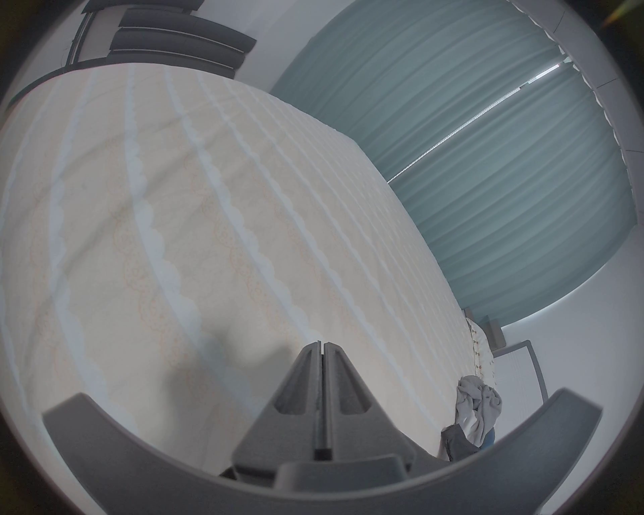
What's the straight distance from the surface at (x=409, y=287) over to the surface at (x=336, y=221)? 250 mm
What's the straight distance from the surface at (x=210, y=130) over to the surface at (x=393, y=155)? 1430 mm
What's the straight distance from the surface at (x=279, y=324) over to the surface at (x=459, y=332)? 907 mm
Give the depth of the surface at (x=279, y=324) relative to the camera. 139 mm
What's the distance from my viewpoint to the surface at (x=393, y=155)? 1220 mm
